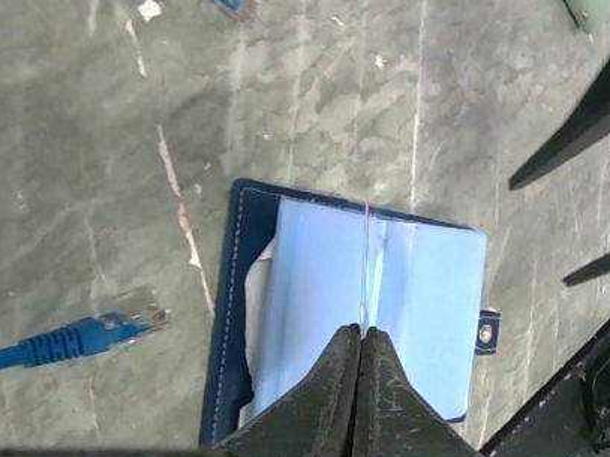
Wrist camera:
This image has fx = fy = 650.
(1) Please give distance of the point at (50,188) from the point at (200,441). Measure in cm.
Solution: 10.3cm
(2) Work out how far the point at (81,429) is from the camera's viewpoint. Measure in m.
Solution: 0.212m
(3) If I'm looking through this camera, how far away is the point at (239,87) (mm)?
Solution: 248mm
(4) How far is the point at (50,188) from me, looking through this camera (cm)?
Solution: 20.5cm
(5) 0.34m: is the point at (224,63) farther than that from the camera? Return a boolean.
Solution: false
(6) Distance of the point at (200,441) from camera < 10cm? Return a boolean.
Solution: false
